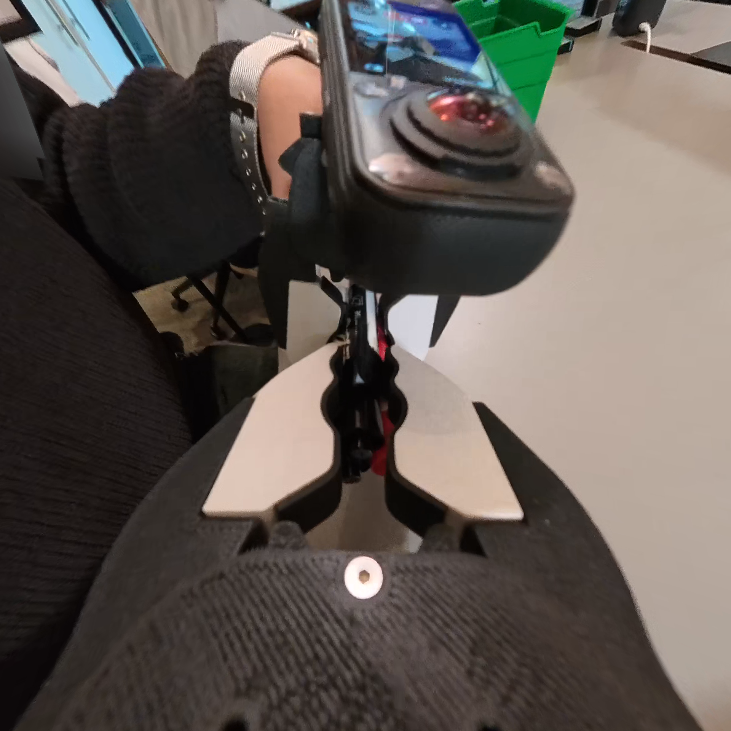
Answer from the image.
- Which is nearer to the camera, would you say: the green bin @ (518, 51) or the dark knit sleeve @ (158, 170)? Reply in plain English.
- The dark knit sleeve is closer to the camera.
- Which is farther out, the pale counter @ (593, 316) or the spot at pixel (247, 181)? Reply in plain English.
- That would be the pale counter @ (593, 316).
- What is the distance between the camera and the spot at pixel (670, 240)? Measure in mm. Reply in plain English.
- Roughly 251 millimeters from the viewpoint.
- The spot at pixel (214, 4) and the spot at pixel (418, 22): which is further from the camera? Reply in plain English.
- The spot at pixel (214, 4).
- Looking at this photo, what's the depth of the spot at pixel (728, 15)? Measure in mm. Reply in plain English.
- It's about 468 millimeters away.
- What is the distance between the camera and the spot at pixel (536, 116)? Measure in mm. Reply in plain English.
- Estimated at 414 millimeters.
- Please verify whether the lens is less than 110 millimeters from the spot at pixel (166, 89). Answer yes or no.
- no
